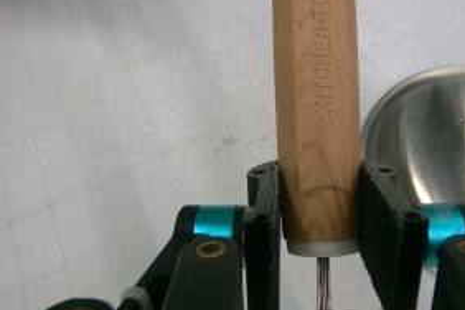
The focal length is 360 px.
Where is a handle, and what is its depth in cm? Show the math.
Position in the image: (317, 91)
Edge pixels: (277, 119), (358, 116)
Apparent span = sqrt((358 - 277)**2 + (119 - 116)**2) = 81 px
True span ~ 2.0 cm
Distance from the camera = focal length * true span / apparent span = 360 * 2.0 / 81 = 8.9 cm
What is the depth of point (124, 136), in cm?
22.9
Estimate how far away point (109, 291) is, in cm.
18.7
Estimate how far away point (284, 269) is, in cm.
18.8
